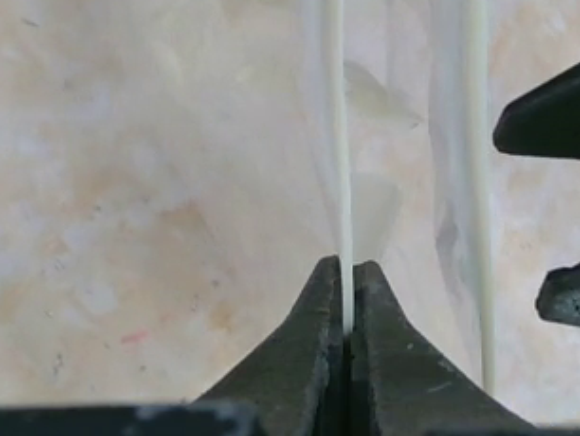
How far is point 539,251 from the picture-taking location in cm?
42.7

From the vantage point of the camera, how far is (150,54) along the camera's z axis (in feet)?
1.128

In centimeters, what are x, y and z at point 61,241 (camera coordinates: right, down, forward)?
(-9.2, 0.9, 30.9)

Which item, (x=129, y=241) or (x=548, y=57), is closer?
(x=129, y=241)

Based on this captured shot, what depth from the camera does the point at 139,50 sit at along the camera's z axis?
34.2 cm

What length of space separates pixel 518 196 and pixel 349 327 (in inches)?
13.52

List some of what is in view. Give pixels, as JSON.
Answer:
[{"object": "zipper", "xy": [340, 14]}]

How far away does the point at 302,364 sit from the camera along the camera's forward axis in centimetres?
9.4

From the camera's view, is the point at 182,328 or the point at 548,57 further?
the point at 548,57

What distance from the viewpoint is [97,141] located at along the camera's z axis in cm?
32.4

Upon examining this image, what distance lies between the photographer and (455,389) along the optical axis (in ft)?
0.278

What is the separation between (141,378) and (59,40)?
0.149 metres

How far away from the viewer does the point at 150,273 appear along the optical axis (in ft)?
1.057

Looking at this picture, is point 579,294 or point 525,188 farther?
point 525,188

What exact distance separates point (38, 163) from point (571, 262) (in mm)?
304

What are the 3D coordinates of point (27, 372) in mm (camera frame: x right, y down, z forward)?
(-100, 59, 293)

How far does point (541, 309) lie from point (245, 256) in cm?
20.8

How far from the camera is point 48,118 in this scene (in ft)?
1.040
